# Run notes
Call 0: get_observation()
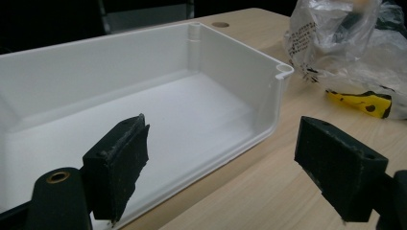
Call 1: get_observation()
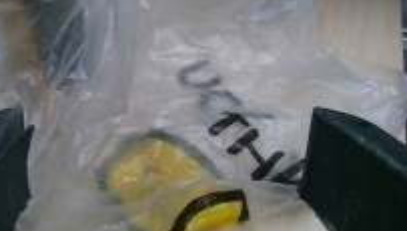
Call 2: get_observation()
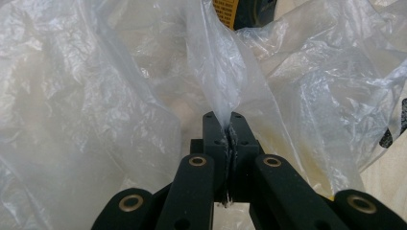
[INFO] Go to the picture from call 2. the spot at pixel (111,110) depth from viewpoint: 17.0cm.
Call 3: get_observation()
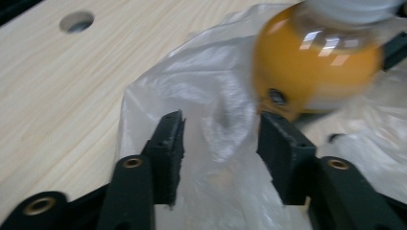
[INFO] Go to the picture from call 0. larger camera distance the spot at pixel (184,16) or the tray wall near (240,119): The spot at pixel (184,16).
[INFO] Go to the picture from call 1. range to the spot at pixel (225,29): 32.8cm.
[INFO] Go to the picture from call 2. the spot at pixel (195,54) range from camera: 13.6cm.
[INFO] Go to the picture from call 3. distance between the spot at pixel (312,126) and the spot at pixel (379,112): 7.6cm.
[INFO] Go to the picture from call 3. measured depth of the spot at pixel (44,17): 31.3cm.
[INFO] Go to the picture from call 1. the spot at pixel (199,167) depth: 23.2cm.
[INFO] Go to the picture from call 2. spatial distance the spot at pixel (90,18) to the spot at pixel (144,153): 13.0cm.
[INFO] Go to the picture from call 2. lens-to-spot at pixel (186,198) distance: 5.6cm.
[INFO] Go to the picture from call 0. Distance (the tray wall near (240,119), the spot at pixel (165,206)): 14.5cm.
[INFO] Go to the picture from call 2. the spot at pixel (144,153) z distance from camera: 16.3cm.
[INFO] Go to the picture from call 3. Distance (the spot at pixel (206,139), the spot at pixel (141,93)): 9.2cm.
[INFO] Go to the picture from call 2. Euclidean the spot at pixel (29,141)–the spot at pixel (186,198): 17.1cm.
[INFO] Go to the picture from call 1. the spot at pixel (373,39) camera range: 34.1cm.
